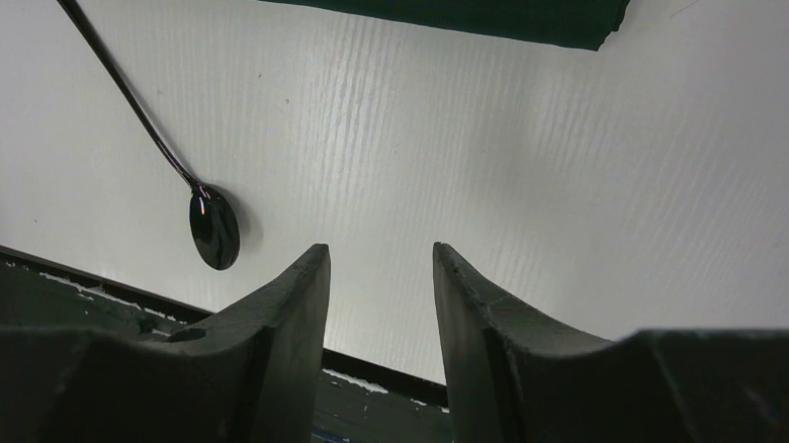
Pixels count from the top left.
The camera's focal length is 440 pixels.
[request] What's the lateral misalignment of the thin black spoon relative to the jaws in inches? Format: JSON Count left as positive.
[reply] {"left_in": 4.0}
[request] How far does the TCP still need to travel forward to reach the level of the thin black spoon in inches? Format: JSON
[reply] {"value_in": 2.9}
